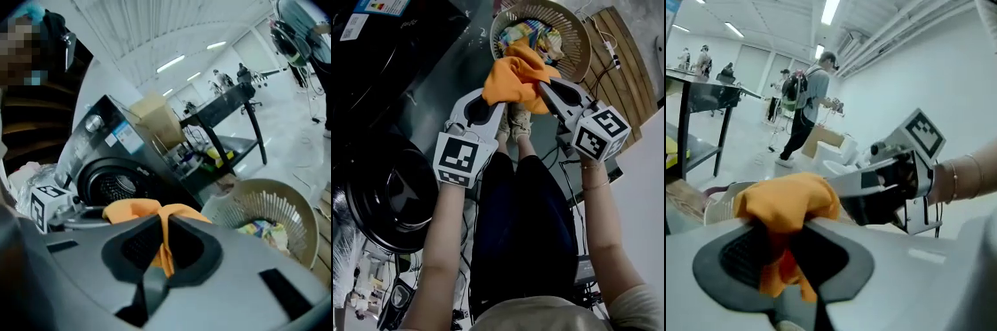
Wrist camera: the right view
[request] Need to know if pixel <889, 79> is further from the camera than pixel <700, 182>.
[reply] yes
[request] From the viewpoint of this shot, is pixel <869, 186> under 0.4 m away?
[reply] yes
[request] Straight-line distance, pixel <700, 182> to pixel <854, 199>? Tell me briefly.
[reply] The distance of pixel <700, 182> from pixel <854, 199> is about 1.274 m.
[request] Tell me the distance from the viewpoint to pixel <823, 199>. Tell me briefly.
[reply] The camera sees pixel <823, 199> at a depth of 0.107 m.
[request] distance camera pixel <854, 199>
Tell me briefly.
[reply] Looking through the camera, pixel <854, 199> is about 0.165 m away.
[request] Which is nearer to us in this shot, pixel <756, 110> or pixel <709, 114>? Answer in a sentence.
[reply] When pixel <756, 110> and pixel <709, 114> are compared by distance to the camera, the closer is pixel <709, 114>.
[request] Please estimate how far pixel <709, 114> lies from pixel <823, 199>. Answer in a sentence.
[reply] The segment joining pixel <709, 114> and pixel <823, 199> has a length of 3.236 m.
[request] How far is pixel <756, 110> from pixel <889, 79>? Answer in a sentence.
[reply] The vector from pixel <756, 110> to pixel <889, 79> has a length of 2.827 m.
